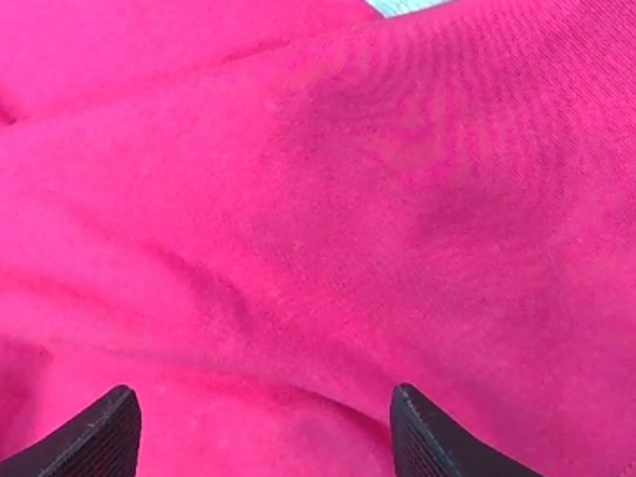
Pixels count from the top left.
The crimson cloth @ (57, 140) — how far ahead of the fingertips along the approach axis (m)?
Answer:
0.108 metres
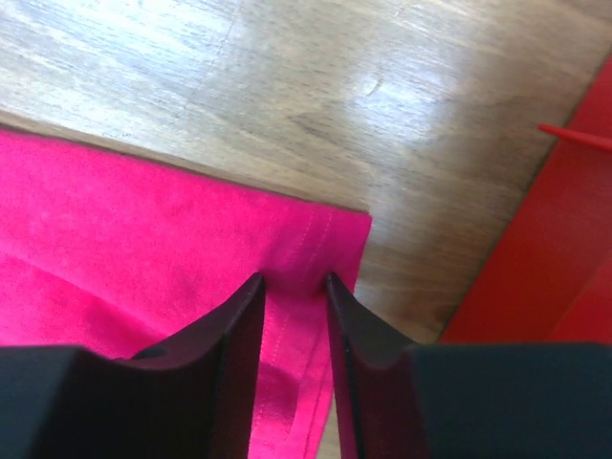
The crimson cloth @ (121, 248) — how far ahead of the fingertips along the approach axis (m)?
Answer:
0.007 metres
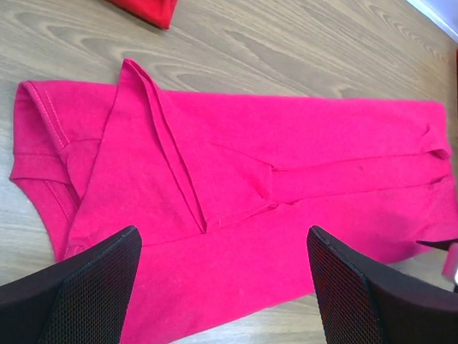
The crimson cloth @ (223, 178) — how far ahead of the fingertips along the approach axis (m)?
Answer:
0.153 metres
